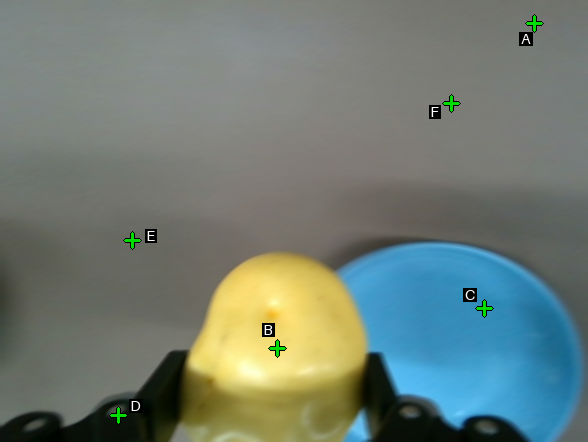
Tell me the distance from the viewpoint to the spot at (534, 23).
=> 23.4 cm
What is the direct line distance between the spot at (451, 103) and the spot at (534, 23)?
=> 6.5 cm
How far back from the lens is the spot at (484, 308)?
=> 27.1 cm
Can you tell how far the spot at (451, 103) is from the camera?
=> 25.4 cm
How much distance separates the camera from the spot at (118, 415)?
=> 11.0 cm
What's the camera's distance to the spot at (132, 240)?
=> 32.5 cm
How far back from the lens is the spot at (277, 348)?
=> 13.0 cm
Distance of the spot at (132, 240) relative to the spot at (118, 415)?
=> 23.5 cm
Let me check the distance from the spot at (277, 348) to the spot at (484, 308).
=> 20.0 cm
